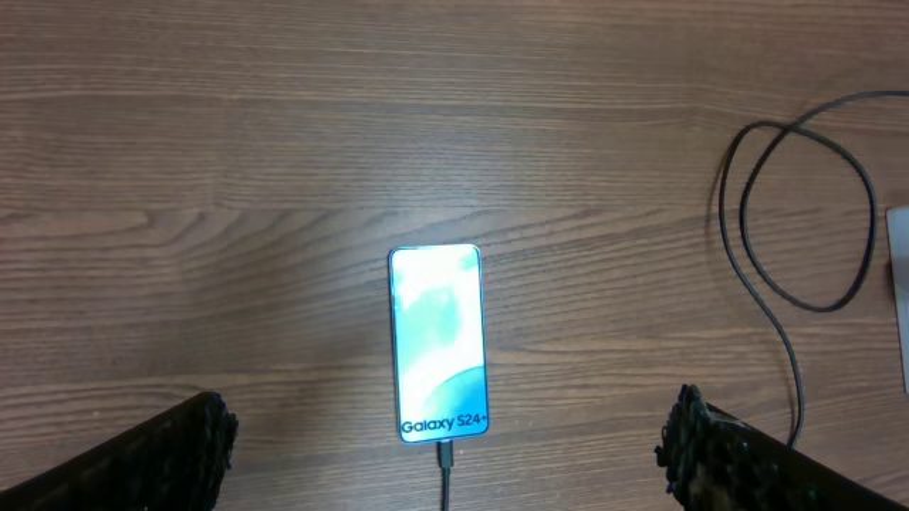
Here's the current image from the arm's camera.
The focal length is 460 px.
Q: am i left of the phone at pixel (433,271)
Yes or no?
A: no
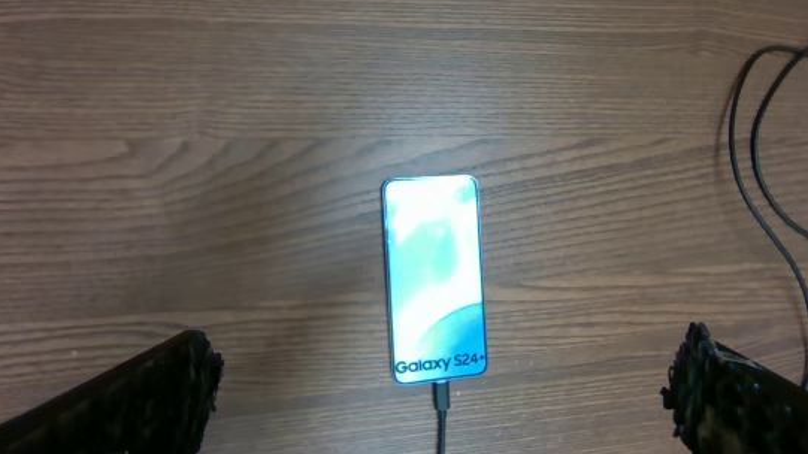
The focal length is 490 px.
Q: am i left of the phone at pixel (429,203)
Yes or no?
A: no
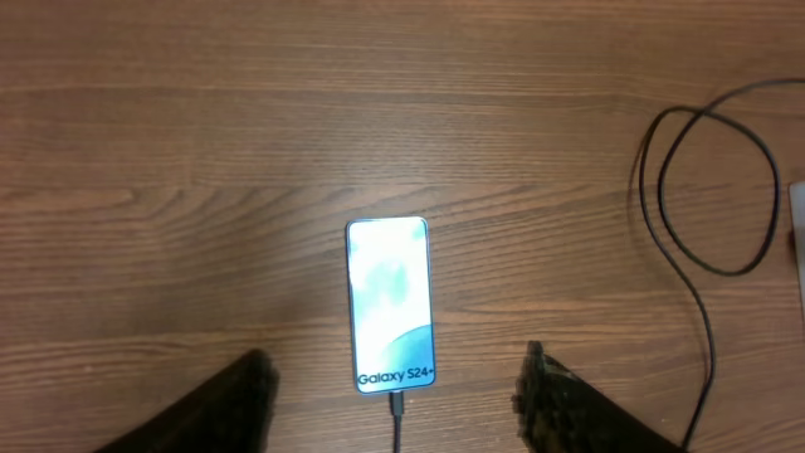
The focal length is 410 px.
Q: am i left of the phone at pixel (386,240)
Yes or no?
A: no
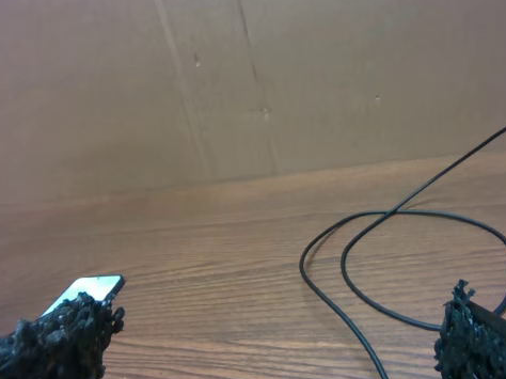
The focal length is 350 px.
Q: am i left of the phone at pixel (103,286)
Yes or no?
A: no
